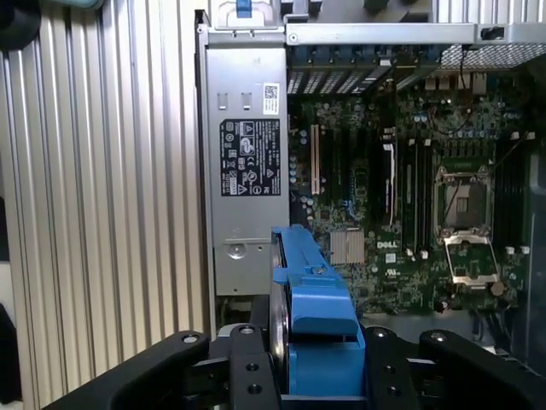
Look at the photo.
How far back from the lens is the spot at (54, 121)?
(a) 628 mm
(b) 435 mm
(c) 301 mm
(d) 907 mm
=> b
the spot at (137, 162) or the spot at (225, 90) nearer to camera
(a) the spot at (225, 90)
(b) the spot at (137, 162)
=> a
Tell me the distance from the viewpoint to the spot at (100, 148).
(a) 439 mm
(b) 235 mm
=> a
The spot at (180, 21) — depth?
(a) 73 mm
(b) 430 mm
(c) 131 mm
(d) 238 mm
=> b
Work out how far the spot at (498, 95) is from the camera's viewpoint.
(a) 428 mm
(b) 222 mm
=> a
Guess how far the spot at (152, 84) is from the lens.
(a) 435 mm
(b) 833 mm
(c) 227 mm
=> a
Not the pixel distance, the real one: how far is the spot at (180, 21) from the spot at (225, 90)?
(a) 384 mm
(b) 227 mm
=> b
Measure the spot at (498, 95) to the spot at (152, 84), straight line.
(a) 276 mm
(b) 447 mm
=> b
